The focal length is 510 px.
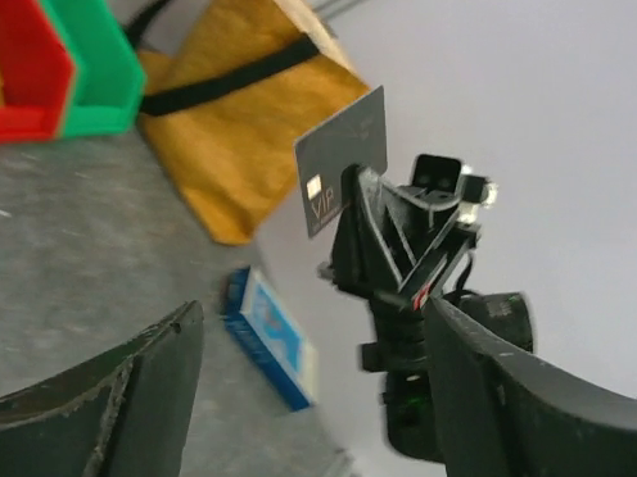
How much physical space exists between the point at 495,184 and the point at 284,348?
423 mm

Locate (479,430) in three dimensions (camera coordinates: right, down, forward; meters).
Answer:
(0.032, 0.038, 0.099)

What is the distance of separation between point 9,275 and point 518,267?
68.3 centimetres

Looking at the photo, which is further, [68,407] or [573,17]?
[573,17]

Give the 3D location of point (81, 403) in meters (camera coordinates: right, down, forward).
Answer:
(-0.036, 0.025, 0.076)

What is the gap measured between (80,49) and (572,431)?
592 mm

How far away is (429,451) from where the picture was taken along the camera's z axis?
1.285 ft

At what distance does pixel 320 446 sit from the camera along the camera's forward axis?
0.75 m

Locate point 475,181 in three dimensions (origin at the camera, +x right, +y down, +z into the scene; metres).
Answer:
(0.124, -0.045, 0.397)

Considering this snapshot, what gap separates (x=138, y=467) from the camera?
0.09 m

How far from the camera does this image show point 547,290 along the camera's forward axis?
0.77m

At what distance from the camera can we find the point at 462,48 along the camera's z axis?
844 millimetres

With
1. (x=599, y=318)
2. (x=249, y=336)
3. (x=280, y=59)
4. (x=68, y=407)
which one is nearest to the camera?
(x=68, y=407)

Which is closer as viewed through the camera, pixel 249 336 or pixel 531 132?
pixel 249 336

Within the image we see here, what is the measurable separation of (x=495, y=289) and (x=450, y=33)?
43.4 cm

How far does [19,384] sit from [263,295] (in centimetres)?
39.8

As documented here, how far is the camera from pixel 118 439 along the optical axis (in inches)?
3.34

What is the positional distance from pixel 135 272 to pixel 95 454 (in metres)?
0.47

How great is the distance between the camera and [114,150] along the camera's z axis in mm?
574

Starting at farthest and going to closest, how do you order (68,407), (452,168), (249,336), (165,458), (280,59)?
(249,336), (280,59), (452,168), (165,458), (68,407)

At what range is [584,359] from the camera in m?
0.75

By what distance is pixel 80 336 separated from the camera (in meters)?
0.41
